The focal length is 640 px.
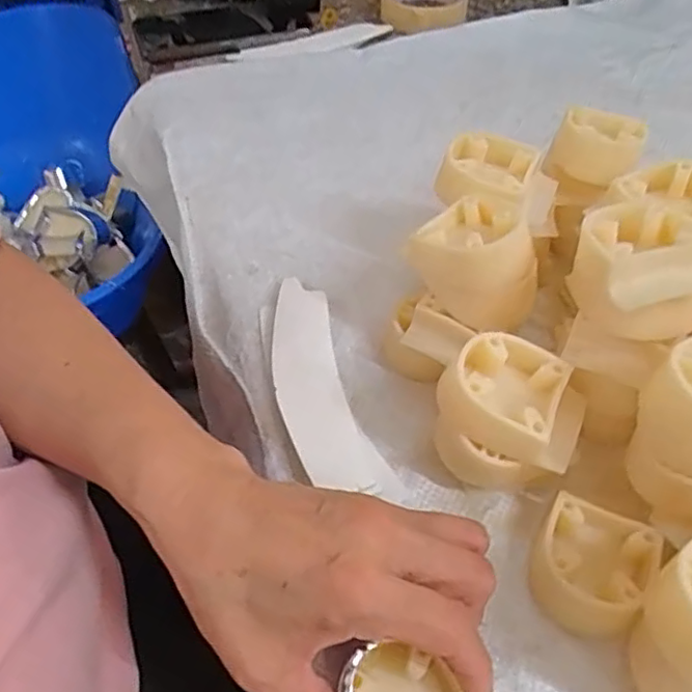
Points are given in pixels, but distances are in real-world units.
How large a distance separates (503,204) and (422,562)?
0.180 meters

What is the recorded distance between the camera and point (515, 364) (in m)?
0.294

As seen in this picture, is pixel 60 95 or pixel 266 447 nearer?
pixel 266 447

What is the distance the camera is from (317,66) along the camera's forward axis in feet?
1.850

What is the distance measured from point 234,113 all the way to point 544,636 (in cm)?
42.3

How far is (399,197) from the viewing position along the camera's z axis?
45.0cm

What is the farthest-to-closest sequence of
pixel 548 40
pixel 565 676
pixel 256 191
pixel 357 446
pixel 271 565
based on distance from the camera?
pixel 548 40 > pixel 256 191 > pixel 357 446 > pixel 565 676 > pixel 271 565

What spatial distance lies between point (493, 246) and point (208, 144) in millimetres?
280

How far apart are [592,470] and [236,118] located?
0.366 m

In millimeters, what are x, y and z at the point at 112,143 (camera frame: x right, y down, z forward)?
(-192, -166, 527)

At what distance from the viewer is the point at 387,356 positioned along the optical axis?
35.1 centimetres

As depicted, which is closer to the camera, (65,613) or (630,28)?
(65,613)

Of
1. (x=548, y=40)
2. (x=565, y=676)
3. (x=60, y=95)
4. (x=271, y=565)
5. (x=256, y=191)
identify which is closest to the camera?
(x=271, y=565)

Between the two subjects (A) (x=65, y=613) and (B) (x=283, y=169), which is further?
(B) (x=283, y=169)

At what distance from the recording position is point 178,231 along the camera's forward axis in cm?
45.0

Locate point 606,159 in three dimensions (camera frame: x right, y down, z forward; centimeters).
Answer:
(14.4, -10.3, 35.5)

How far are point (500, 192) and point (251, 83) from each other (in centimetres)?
30.2

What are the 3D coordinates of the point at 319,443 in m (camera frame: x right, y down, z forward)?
(-0.013, 0.047, 0.309)

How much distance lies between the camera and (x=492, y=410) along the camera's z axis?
265mm

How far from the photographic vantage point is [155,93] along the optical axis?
1.754 feet

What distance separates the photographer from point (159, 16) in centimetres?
67.2

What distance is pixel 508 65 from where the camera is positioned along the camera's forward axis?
56.3cm

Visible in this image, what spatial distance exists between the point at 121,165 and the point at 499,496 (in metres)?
0.408
